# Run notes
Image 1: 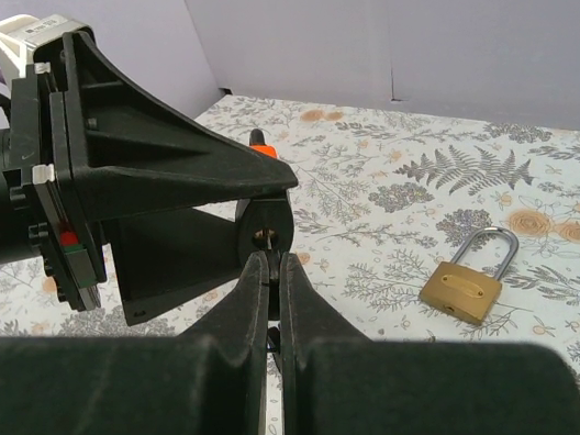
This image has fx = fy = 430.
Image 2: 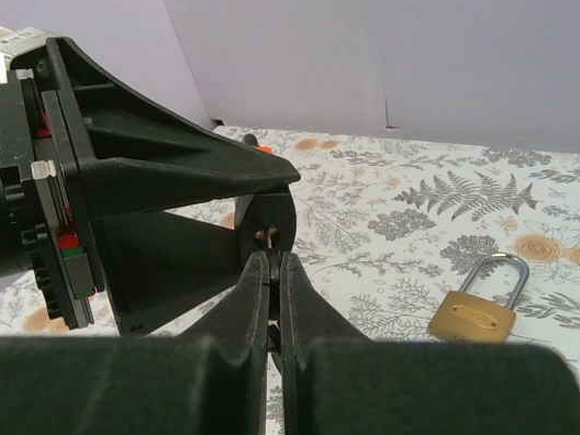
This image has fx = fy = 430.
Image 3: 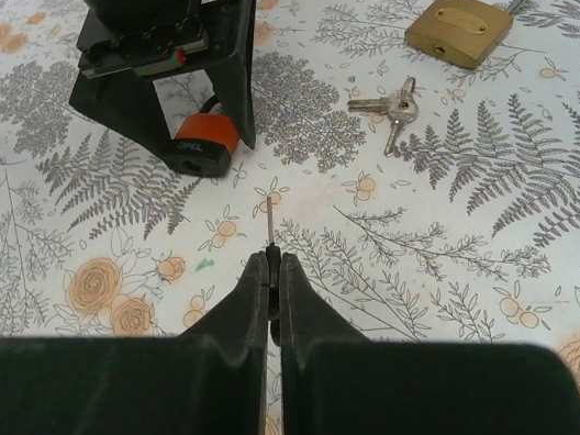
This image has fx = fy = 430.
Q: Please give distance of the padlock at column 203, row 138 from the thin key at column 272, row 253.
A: 17.0cm.
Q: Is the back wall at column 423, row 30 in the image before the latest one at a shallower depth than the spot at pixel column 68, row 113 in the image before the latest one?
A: No.
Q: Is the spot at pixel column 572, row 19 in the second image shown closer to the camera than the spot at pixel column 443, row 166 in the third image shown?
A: No.
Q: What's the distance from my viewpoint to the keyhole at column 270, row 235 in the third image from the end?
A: 18.5cm.
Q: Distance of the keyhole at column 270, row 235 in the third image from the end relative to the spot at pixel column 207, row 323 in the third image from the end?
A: 10.0cm.
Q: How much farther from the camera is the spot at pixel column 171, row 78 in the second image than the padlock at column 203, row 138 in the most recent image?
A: 52.5cm.
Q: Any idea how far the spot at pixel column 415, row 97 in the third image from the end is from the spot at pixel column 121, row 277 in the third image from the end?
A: 57.7cm.
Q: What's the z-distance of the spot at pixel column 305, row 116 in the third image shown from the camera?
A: 30.9cm.
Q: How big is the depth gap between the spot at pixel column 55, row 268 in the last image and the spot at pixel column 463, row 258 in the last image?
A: 6.2cm.
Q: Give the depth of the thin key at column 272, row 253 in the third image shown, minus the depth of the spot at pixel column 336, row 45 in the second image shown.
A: -49.4cm.
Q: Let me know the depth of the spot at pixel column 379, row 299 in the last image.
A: 24.0cm.
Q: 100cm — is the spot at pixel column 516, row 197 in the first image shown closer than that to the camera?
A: Yes.
